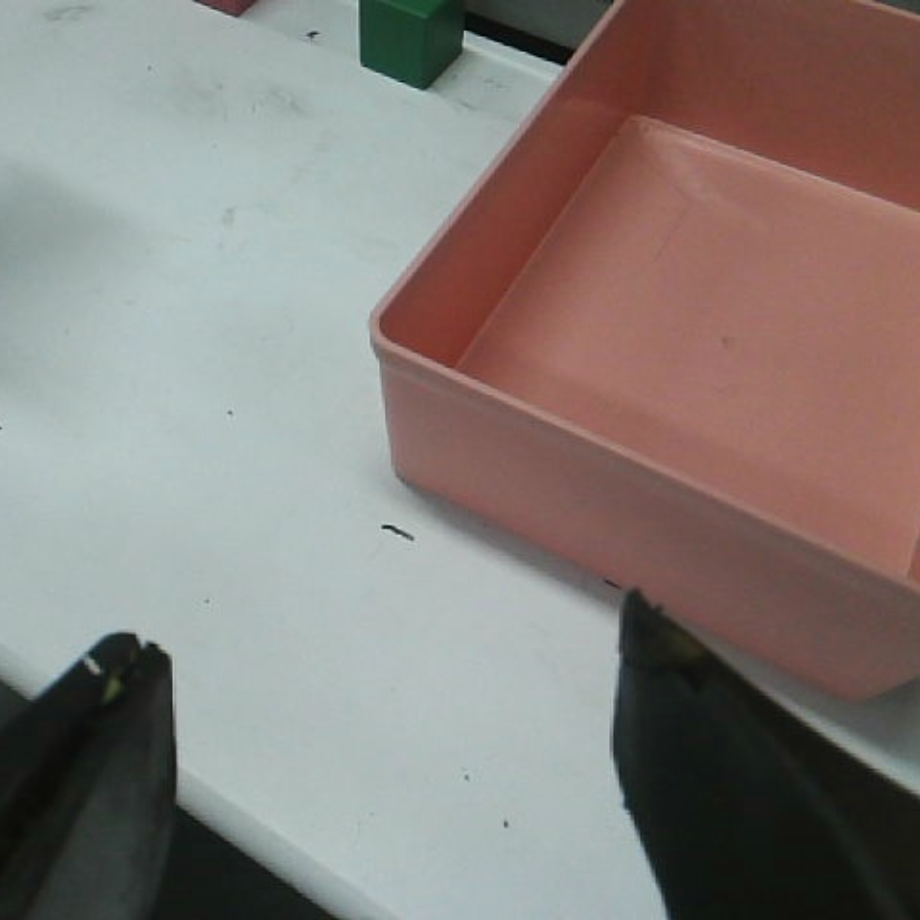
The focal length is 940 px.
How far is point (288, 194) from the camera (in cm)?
53.8
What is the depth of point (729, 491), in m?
0.428
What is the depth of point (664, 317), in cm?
48.4
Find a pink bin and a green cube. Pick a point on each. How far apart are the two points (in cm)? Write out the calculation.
Pink bin: pixel (685, 349), depth ≈ 47.3 cm
Green cube: pixel (407, 37), depth ≈ 56.7 cm
Gap in the image plane ≈ 23.8 cm
Depth gap = 56.7 - 47.3 = 9.4 cm
Straight-line distance = sqrt(gap in the image plane^2 + depth gap^2) = sqrt(23.8^2 + 9.4^2) = 25.6 cm
